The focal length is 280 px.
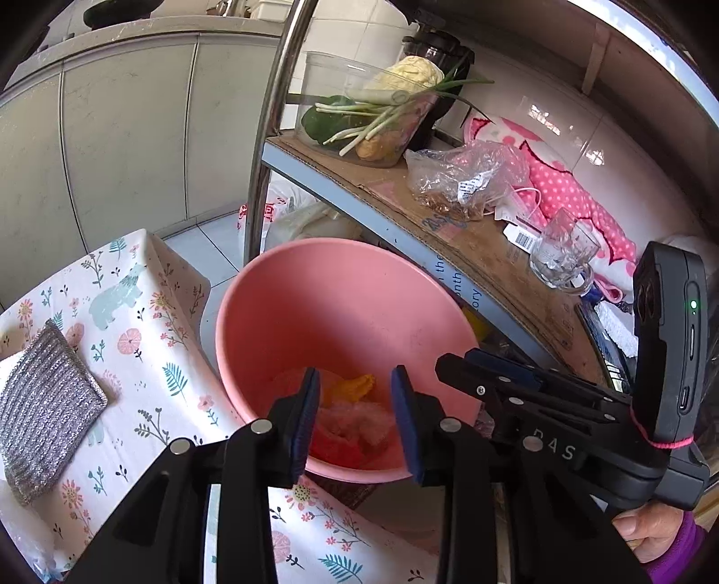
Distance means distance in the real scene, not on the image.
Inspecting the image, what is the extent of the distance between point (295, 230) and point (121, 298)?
1.098 feet

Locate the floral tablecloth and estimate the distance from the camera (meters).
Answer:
(148, 360), 0.151 meters

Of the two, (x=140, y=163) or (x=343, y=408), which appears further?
(x=140, y=163)

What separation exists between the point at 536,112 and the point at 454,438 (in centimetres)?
67.1

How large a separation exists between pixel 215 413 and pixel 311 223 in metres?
0.418

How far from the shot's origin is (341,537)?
0.375ft

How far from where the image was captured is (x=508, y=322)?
0.933ft

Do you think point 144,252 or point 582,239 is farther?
point 582,239

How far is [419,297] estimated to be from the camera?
29.7 centimetres

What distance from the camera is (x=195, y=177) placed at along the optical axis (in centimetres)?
74.8

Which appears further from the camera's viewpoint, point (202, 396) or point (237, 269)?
point (237, 269)

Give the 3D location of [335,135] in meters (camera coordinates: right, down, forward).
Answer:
(-0.031, -0.241, 0.340)

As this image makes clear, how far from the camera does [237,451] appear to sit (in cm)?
6.4

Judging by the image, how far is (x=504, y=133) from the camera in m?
0.425

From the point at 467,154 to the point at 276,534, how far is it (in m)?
0.420

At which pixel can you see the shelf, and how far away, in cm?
(508, 252), 33.3 cm

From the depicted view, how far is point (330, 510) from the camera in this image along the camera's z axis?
4.92 inches

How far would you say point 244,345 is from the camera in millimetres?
206

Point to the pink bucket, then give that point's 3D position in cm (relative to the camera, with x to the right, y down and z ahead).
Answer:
(342, 288), at (-1.7, -1.9, 31.2)

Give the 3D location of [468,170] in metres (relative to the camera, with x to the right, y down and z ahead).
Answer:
(0.132, -0.159, 0.283)
